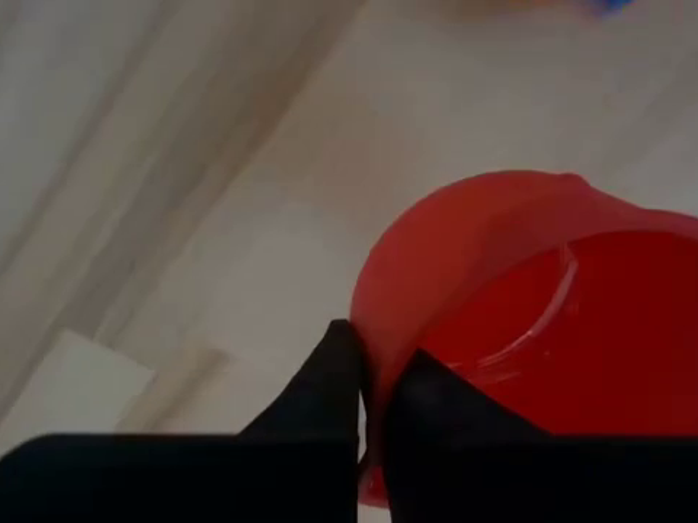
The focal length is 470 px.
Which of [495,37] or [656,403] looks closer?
[656,403]

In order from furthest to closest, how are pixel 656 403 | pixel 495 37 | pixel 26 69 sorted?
pixel 495 37, pixel 26 69, pixel 656 403

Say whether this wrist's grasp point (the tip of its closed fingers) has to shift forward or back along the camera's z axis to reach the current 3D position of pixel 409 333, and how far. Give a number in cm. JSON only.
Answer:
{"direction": "back", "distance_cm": 2.7}

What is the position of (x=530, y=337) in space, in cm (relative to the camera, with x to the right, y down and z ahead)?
(5.4, 2.3, 14.3)

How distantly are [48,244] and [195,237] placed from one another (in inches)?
2.23

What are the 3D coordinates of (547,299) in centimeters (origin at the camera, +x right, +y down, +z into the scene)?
(5.8, 1.1, 13.9)

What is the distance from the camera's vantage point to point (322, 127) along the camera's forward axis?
180 millimetres

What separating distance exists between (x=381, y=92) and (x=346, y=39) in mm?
22

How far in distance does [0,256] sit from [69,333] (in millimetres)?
41

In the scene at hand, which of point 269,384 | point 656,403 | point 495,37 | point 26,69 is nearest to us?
point 656,403

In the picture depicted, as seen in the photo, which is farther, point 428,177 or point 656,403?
point 428,177

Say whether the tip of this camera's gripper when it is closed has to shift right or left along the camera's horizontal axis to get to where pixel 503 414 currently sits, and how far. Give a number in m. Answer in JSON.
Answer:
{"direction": "right", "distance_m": 0.017}

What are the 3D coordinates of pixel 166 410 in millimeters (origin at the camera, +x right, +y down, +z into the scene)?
(-86, 70, 216)

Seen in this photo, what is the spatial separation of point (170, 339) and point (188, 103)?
0.327 feet

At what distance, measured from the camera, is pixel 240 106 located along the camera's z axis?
17.2 cm

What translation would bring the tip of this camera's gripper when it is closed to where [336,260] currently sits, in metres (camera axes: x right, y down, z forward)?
(-0.010, -0.021, 0.092)

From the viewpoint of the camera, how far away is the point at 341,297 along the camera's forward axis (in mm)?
209

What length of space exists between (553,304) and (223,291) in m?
0.127

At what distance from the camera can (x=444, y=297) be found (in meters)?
0.083

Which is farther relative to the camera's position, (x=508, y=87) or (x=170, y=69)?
(x=508, y=87)

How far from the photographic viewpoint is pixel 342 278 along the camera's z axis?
205 millimetres

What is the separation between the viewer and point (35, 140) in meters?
0.163

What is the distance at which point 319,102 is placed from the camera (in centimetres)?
17.6

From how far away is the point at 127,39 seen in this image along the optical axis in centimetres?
15.7

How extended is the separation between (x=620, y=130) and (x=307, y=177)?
133 millimetres

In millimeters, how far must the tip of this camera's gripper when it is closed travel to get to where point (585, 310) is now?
67

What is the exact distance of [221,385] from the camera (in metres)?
0.216
